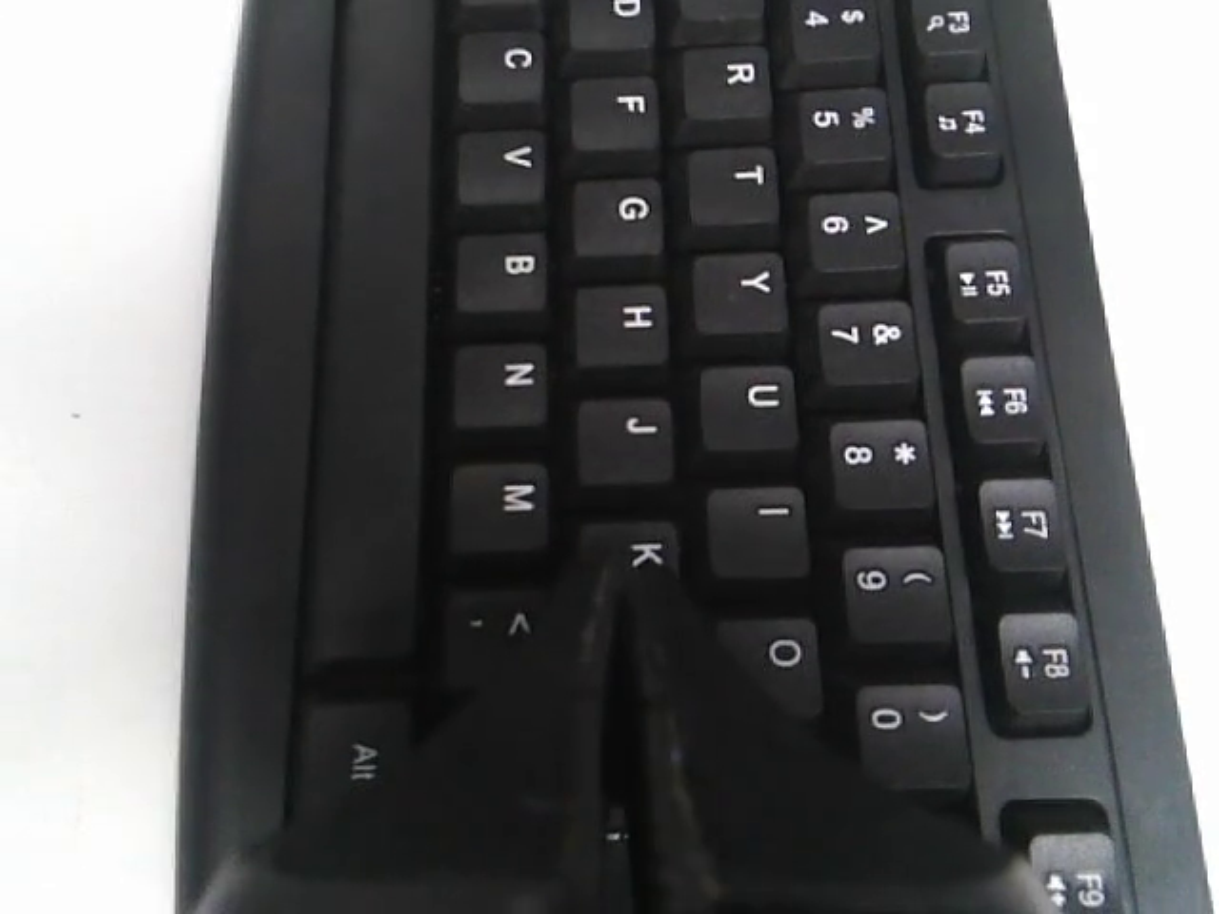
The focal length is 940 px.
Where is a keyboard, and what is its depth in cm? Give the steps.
Pixel: (709, 290)
Edge pixels: (200, 457), (1128, 457)
Apparent size = 1128 - 200 = 928 px
Actual size ≈ 14.4 cm
Depth = focal length · actual size / apparent size = 940 · 14.4 / 928 = 14.6 cm
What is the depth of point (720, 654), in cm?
9.2
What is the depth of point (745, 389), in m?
0.145
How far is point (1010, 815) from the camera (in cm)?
12.9
